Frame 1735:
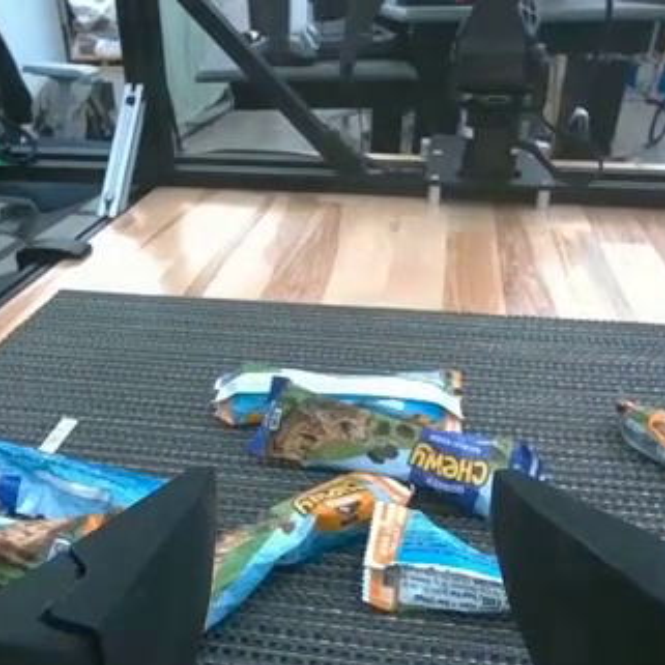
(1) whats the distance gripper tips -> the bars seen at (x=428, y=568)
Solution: Approx. 15.5 centimeters.
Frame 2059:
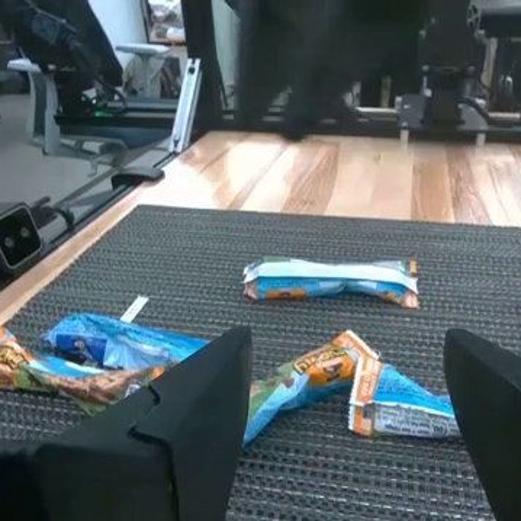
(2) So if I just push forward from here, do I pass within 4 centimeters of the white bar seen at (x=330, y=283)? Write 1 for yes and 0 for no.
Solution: 0
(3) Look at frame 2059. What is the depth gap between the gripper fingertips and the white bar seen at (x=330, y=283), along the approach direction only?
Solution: Approx. 22.4 centimeters.
